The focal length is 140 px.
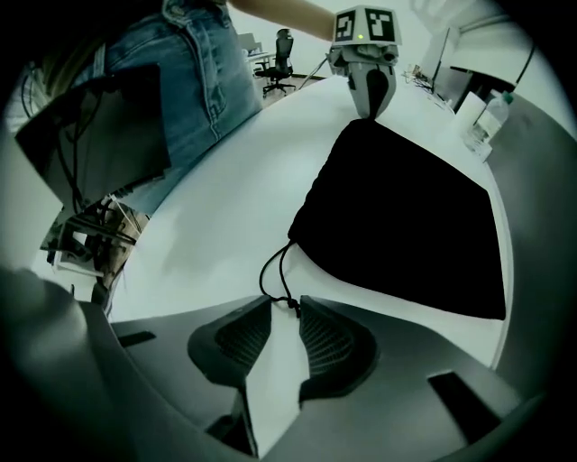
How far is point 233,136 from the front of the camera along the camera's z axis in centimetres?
20.8

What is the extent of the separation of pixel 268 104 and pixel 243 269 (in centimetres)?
35.5

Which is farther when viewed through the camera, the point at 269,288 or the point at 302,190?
the point at 302,190

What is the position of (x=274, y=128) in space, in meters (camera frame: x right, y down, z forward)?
(-0.023, -0.174, 0.201)

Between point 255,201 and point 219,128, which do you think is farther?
point 219,128

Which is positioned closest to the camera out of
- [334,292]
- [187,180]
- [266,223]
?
[334,292]

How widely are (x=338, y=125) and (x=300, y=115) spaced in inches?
2.98

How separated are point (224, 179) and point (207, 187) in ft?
0.083

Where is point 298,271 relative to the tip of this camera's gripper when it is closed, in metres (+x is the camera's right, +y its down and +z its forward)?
(0.016, -0.018, 0.007)

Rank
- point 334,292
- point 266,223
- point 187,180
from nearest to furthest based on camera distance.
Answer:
1. point 334,292
2. point 266,223
3. point 187,180

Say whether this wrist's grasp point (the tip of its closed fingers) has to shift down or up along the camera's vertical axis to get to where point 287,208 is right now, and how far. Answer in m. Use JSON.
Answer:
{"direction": "up", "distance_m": 0.075}

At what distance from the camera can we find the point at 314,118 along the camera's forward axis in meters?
0.205

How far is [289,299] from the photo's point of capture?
104mm

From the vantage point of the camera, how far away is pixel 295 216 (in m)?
0.133

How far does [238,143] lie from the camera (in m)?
0.196

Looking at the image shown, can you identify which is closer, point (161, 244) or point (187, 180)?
point (161, 244)

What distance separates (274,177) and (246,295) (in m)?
0.131

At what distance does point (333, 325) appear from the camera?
6.3cm

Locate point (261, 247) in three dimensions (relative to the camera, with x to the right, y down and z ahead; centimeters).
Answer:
(-2.6, 1.6, 12.6)

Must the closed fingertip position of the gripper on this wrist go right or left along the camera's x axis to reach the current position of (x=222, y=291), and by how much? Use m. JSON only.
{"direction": "left", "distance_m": 0.055}

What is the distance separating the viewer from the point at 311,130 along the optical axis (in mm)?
189

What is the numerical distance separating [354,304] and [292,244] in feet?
0.246

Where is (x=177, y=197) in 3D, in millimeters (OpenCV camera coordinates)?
(-167, -50, 169)

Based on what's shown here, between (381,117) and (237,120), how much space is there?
291 mm

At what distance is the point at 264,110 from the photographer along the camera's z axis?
0.239 metres

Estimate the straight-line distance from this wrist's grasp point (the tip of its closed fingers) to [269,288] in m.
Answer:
0.011

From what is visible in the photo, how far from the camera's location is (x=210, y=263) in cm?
12.5
